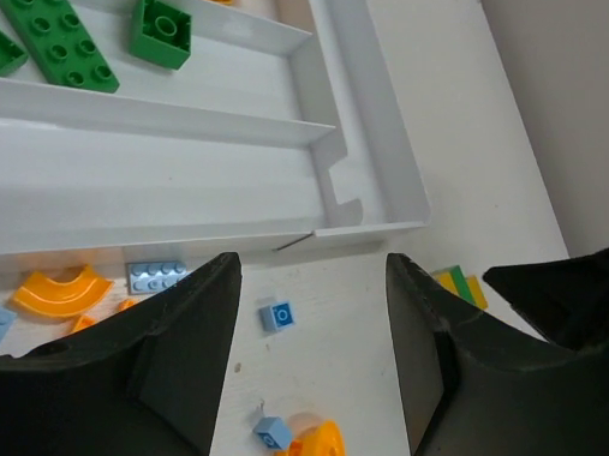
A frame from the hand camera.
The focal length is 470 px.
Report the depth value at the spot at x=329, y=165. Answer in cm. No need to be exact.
Seen from the camera, the spot at x=329, y=165 lies at a depth of 35 cm.
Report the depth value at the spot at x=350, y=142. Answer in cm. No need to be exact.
The spot at x=350, y=142 appears at a camera distance of 40 cm.
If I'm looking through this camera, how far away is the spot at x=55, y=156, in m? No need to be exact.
The spot at x=55, y=156 lies at roughly 0.25 m from the camera.
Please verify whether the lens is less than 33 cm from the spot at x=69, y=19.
Yes
